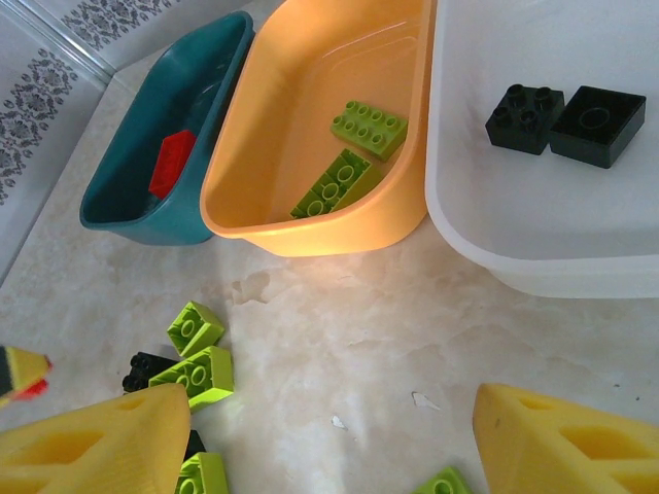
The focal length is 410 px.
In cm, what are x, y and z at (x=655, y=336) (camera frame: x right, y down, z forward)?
(14.1, 3.7, 17.4)

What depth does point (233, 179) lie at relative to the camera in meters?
0.310

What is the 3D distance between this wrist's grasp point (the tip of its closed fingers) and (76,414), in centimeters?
5.1

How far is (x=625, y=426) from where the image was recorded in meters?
0.069

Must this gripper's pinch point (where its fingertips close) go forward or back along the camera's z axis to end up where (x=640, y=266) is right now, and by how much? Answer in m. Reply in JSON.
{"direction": "forward", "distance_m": 0.038}

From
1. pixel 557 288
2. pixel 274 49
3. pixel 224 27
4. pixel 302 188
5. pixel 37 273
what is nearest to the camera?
pixel 557 288

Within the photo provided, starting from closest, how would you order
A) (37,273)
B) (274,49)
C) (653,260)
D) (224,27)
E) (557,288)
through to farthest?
(653,260)
(557,288)
(274,49)
(224,27)
(37,273)

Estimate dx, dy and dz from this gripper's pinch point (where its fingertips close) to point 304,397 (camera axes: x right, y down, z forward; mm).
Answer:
(-16, 56, 159)

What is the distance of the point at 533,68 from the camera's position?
0.262m

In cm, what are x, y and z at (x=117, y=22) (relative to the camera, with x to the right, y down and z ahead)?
(-35.9, -38.9, 67.9)

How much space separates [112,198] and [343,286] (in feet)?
0.956

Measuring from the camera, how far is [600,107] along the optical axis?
205 millimetres

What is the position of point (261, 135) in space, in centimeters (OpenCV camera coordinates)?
(-5.8, -9.8, 34.1)

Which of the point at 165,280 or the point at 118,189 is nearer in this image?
the point at 165,280

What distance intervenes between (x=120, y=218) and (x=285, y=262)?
8.81 inches

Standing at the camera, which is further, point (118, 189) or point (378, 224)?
point (118, 189)

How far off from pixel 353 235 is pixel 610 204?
133mm

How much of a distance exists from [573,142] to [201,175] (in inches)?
10.31

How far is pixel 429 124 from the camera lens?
0.204 metres

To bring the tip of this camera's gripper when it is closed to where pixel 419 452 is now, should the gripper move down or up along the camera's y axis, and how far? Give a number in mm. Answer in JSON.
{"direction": "down", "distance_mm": 66}

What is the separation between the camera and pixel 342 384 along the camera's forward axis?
0.796ft

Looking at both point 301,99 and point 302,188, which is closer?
point 302,188

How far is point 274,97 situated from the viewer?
0.360 meters

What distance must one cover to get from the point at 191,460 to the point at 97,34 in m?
0.768

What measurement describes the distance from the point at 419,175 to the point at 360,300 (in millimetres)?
88

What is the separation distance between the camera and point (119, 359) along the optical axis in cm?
36.8

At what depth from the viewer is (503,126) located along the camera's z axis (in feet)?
0.775
